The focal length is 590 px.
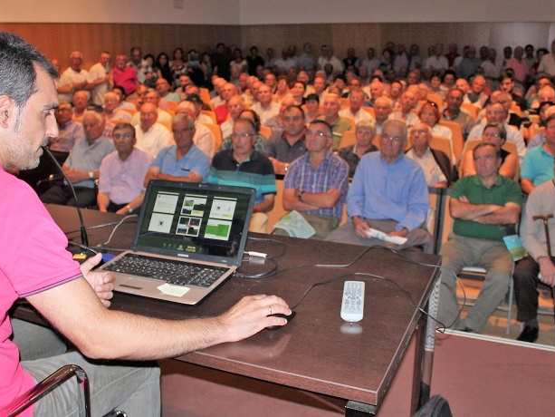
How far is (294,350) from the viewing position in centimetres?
145

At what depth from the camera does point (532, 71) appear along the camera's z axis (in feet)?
44.0

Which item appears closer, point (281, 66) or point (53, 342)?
point (53, 342)

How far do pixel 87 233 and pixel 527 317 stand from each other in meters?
2.55

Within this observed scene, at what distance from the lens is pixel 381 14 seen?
14.1 meters

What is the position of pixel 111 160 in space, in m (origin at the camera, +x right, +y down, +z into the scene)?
(-1.34, -0.39, 4.70)

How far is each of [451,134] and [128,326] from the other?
214 inches

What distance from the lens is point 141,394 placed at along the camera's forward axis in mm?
1814

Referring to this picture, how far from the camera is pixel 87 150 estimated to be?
17.3 feet

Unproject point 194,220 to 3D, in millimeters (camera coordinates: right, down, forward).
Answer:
(-297, 43, 2080)

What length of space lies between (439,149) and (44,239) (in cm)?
461

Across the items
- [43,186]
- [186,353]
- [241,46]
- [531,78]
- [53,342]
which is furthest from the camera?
[241,46]

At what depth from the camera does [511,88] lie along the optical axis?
9.43 meters

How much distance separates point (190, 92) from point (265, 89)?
4.56ft

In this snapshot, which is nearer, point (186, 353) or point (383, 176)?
point (186, 353)

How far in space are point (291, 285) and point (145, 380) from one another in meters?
0.55

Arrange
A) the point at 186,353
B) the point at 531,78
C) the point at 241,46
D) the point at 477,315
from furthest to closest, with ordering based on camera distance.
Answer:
the point at 241,46 > the point at 531,78 > the point at 477,315 > the point at 186,353

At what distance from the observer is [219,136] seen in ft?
20.8

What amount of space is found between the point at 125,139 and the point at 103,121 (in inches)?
39.6

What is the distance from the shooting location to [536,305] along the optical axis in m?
3.50

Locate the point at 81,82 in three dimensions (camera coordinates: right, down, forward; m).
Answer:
(-3.39, -2.16, 10.02)

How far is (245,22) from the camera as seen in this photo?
1551 cm

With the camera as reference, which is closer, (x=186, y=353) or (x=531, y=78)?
(x=186, y=353)
